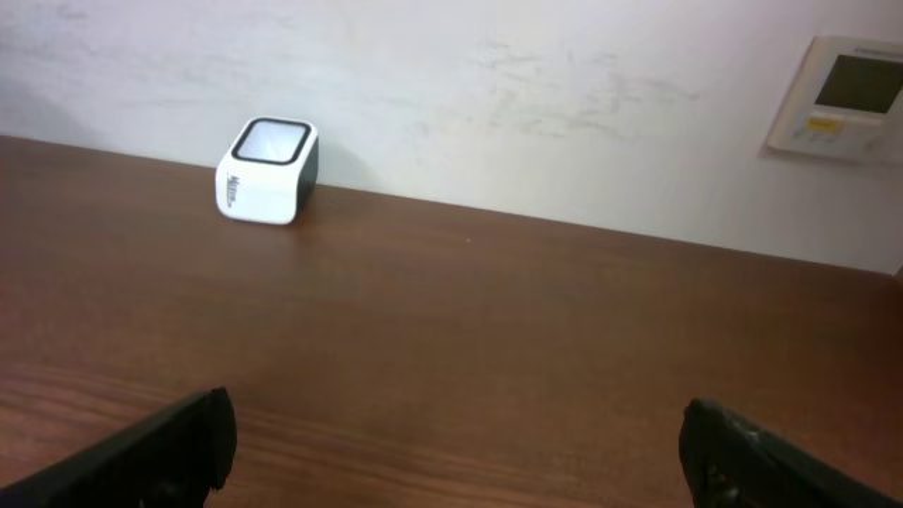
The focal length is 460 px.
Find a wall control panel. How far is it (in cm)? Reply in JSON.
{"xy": [847, 96], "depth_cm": 50.8}
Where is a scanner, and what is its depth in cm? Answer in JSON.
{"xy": [267, 171], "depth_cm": 49.7}
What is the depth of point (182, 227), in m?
0.49
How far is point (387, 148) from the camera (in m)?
0.61
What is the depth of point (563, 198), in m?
0.61
